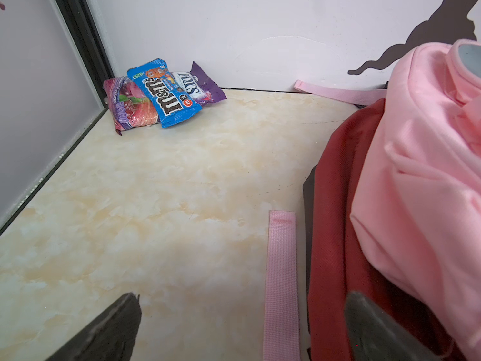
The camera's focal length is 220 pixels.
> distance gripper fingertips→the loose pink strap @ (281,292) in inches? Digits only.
3.5
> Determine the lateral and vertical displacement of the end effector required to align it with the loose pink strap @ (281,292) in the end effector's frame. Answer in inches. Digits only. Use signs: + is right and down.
(1.4, 2.4)
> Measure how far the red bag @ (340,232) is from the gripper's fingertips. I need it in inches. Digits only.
3.5
